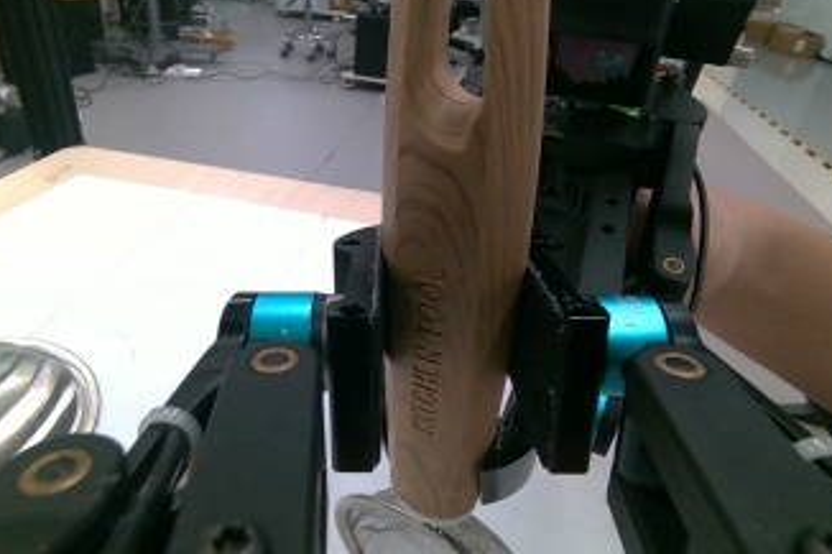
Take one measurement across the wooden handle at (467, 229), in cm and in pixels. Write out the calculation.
Actual size ≈ 2.4 cm
Edges: (382, 225), (530, 233)
Apparent size = √((530 − 382)² + (233 − 225)²) = 148 px
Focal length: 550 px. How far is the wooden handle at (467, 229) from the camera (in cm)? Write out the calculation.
Distance from the camera = focal length × actual size / apparent size = 550 × 2.4 / 148 = 8.9 cm
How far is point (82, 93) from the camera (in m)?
2.683
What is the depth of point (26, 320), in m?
0.353
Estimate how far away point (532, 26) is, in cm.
7.6
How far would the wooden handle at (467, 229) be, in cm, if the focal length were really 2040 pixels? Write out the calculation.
Distance from the camera = focal length × actual size / apparent size = 2040 × 2.4 / 148 = 33.1 cm
